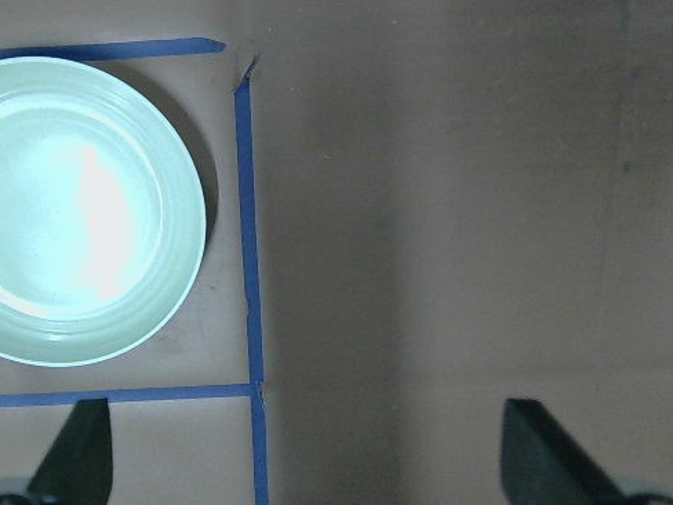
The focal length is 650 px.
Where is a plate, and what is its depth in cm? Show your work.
Location: (47, 206)
Edge pixels: (46, 58), (46, 364)
Apparent span = 364 − 58 = 306 px
Actual span ≈ 19.8 cm
Distance from the camera = focal length × actual span / apparent span = 650 × 19.8 / 306 = 42.1 cm
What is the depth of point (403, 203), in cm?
42.2
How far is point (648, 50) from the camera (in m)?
0.394
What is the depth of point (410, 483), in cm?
48.4
